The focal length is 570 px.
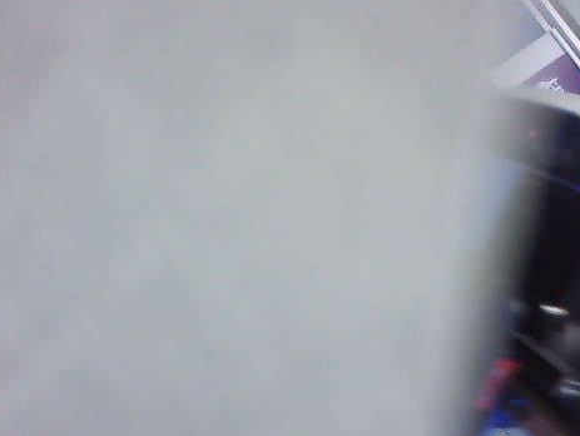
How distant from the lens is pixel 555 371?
0.19m

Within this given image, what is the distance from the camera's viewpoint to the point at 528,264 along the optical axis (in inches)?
8.19

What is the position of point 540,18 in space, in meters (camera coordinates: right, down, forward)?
(0.285, -0.227, 0.661)

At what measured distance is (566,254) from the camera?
196 mm

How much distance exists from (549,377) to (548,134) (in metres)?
0.08

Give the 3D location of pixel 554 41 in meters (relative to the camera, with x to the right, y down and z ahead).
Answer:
(0.300, -0.200, 0.659)

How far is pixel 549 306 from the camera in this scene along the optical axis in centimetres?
19.9

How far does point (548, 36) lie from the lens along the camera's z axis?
66.0cm

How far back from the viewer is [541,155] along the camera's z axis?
195 millimetres

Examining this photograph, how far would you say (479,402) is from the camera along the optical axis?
19.0cm

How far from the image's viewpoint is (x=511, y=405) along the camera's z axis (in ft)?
0.62

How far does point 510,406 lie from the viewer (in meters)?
0.19

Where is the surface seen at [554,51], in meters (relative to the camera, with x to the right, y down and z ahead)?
(0.300, -0.188, 0.659)
